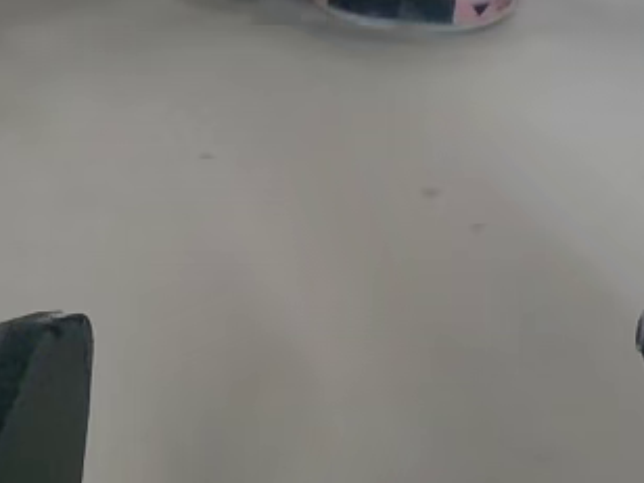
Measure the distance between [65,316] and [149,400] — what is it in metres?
0.07

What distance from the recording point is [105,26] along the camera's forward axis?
26.4cm

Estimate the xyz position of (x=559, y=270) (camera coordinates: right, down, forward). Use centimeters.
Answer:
(5.2, 0.7, 18.3)

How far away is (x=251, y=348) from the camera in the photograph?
16.2 cm

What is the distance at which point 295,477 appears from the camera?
0.14 metres

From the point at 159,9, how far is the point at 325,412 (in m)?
0.17

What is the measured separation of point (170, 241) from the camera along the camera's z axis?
18.7 cm

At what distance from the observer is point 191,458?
140 mm

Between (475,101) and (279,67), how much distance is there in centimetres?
5.9

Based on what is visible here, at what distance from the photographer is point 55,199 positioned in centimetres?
19.6

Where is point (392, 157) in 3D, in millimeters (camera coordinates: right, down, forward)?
(18, -22, 215)

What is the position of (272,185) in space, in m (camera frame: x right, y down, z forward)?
(-0.012, -0.014, 0.204)

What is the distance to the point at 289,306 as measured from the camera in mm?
172

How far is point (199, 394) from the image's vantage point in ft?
0.50

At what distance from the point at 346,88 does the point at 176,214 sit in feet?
0.24

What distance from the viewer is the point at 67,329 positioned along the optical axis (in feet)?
0.28
